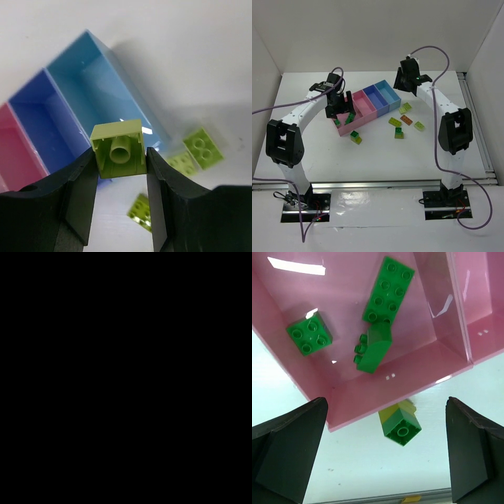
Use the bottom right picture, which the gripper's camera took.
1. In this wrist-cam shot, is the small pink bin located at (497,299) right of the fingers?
Yes
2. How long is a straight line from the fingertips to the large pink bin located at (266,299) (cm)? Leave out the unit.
14.0
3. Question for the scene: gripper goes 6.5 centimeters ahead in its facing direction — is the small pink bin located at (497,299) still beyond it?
Yes
